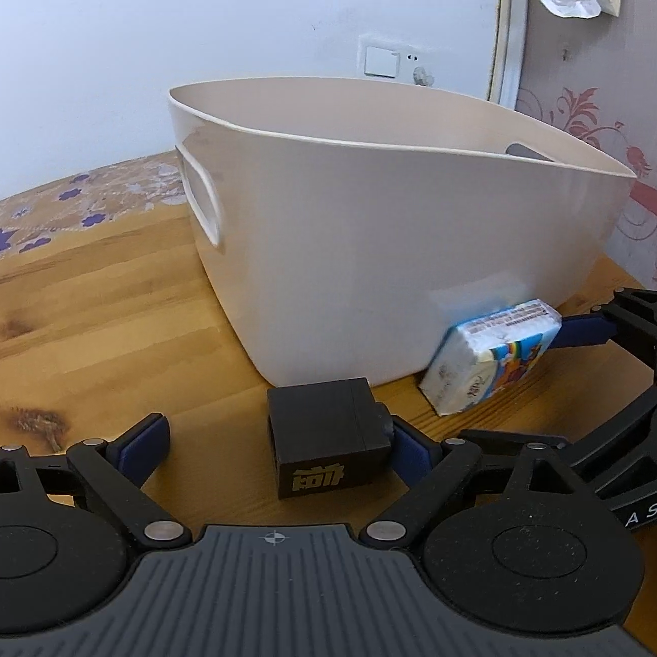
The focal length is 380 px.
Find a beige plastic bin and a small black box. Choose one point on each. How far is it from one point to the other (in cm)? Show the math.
Beige plastic bin: at (377, 243), depth ≈ 10.4 cm
Small black box: at (326, 436), depth ≈ 12.1 cm
Difference in the image plane ≈ 6.1 cm
Depth difference = 12.1 − 10.4 = 1.7 cm
Distance = √(difference in the image plane² + depth difference²) = √(6.1² + 1.7²) = 6.3 cm
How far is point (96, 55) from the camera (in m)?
0.34
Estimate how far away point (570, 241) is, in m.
0.14
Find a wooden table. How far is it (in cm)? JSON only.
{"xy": [49, 324], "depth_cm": 21.2}
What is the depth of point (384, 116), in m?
0.28
